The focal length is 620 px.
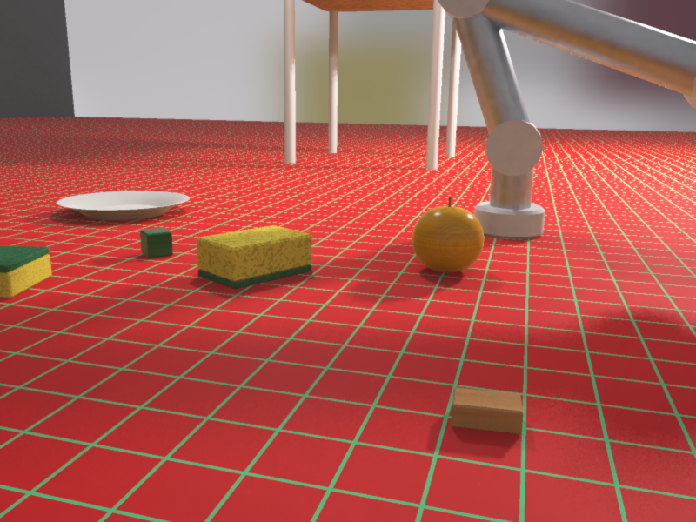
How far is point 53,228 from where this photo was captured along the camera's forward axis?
2.576 feet

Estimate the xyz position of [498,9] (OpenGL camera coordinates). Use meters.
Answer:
(0.172, 0.288, -0.713)

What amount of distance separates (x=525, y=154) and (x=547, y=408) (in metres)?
0.463

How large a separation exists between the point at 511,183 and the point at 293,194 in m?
0.452

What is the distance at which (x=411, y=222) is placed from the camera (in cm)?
86.3

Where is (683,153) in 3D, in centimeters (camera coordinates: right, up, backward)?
(120.1, 38.5, -223.6)

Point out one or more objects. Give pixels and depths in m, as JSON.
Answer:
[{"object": "block", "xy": [487, 411], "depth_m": 0.311}, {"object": "cube", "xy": [156, 243], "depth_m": 0.643}, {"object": "plate", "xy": [123, 203], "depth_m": 0.944}, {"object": "sponge", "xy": [254, 256], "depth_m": 0.551}]

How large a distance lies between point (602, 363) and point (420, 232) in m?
0.231

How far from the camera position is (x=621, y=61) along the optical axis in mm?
666

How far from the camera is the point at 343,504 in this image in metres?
0.255

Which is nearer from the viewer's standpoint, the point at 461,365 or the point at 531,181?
the point at 461,365

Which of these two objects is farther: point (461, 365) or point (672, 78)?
point (672, 78)

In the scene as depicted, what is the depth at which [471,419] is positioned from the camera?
0.314m

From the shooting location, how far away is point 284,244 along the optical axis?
0.573m

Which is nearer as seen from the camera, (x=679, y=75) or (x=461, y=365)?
(x=461, y=365)

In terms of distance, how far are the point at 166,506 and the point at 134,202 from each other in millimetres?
765

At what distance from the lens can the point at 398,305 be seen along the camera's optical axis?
0.506 m

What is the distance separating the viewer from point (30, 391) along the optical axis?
348 mm
